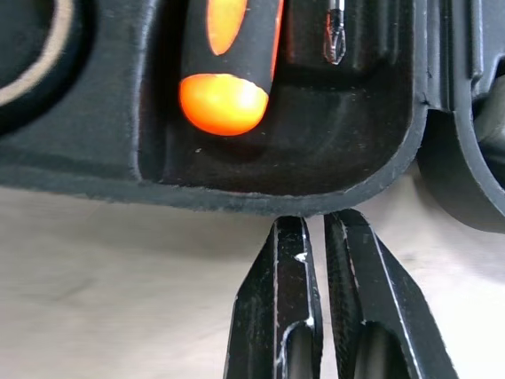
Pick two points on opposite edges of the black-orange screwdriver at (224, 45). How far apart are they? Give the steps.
Real span ≈ 2.4 cm
Edge pixels: (184, 41), (276, 52)
Apparent span = √((276 - 184)² + (52 - 41)²) = 93 px
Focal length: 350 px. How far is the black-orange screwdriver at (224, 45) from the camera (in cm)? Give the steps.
Distance from the camera = focal length · real span / apparent span = 350 · 2.4 / 93 = 9.0 cm
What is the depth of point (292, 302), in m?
0.061
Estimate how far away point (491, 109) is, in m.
0.098
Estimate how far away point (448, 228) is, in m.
0.120
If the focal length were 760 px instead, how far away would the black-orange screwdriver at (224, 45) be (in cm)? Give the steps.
Distance from the camera = focal length · real span / apparent span = 760 · 2.4 / 93 = 19.6 cm
